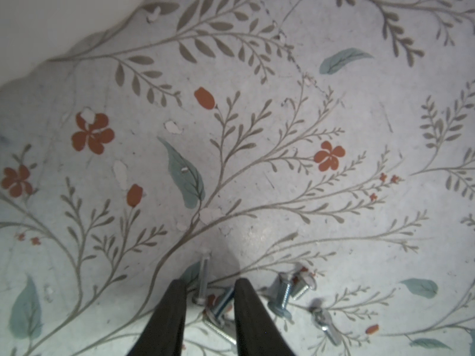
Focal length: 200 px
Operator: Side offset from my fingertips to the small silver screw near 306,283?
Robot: 2 inches to the right to line up with the small silver screw near 306,283.
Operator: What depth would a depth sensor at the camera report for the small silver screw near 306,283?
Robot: It's 4 inches away.
